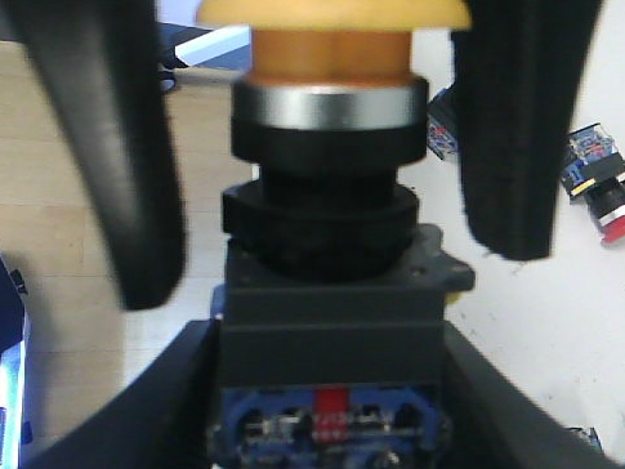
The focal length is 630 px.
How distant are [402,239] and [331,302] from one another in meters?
0.015

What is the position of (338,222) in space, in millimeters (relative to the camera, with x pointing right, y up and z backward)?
(4, 2, -89)

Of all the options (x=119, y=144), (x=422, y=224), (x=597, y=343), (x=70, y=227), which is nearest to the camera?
(x=119, y=144)

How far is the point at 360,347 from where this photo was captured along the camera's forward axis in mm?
92

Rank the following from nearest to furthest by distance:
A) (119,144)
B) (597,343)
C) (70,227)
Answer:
(119,144), (597,343), (70,227)

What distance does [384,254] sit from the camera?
0.307 ft

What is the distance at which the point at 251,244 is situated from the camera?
0.312ft

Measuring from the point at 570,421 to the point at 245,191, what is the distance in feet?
1.192

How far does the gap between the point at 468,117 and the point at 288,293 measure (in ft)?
0.132

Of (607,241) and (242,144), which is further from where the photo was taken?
(607,241)

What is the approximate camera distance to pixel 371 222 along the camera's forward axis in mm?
90

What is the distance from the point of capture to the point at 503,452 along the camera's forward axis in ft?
0.243

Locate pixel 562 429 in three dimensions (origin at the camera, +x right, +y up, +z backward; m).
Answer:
(0.031, -0.024, -0.080)

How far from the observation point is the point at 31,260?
1004 mm

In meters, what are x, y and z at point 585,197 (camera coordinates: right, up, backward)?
(0.193, 0.026, -0.448)

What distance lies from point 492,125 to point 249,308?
1.77 inches

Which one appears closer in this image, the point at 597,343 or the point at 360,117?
the point at 360,117

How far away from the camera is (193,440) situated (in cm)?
9.3

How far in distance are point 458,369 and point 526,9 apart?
0.168 ft

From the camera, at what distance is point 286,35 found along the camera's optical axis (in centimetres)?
8.5

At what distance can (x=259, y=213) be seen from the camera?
3.60 inches

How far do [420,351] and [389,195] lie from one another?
23 mm

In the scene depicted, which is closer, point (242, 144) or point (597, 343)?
point (242, 144)
